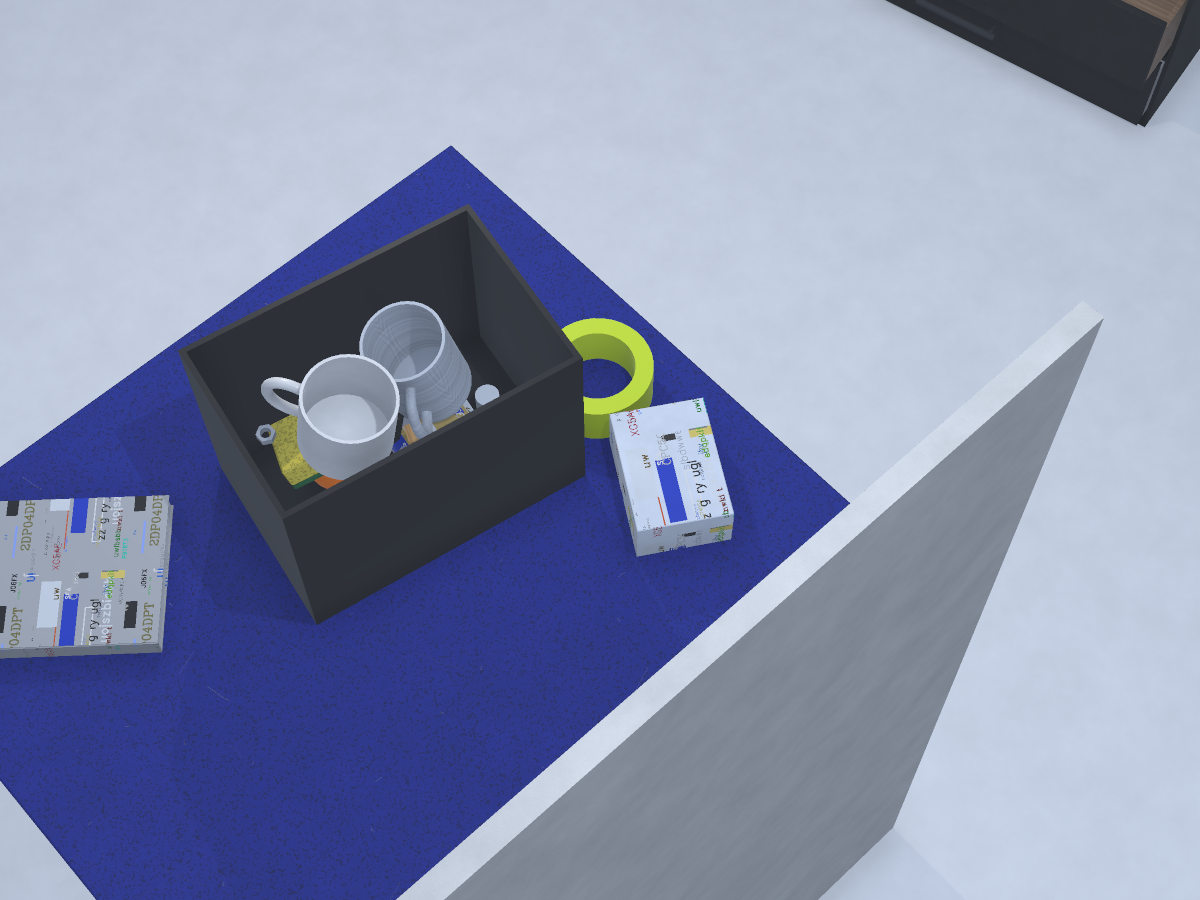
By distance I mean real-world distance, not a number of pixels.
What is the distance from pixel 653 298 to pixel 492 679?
43.41 inches

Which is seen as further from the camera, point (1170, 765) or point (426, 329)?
point (1170, 765)

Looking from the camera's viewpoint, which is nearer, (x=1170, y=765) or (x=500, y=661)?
(x=500, y=661)

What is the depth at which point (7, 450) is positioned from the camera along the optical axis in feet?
8.75

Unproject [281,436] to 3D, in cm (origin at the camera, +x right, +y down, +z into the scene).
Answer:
(-29.4, -1.2, 176.6)

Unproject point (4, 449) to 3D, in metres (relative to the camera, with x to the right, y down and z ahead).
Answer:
(-0.829, -0.001, 2.667)

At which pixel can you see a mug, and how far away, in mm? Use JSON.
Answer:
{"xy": [341, 413], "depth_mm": 1736}

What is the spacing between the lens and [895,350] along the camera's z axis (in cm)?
274.0

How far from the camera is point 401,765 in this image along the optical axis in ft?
5.73

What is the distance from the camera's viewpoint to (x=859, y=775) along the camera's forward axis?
1.96 metres

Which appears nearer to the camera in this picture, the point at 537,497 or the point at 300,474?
the point at 300,474

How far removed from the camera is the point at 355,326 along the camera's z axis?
182.4 cm

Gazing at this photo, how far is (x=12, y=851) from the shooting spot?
238.8 cm

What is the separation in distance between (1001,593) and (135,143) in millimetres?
1457

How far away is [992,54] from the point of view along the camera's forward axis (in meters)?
3.00

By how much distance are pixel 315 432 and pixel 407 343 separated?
0.666 ft

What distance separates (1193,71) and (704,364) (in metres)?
0.94

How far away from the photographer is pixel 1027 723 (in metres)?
2.46
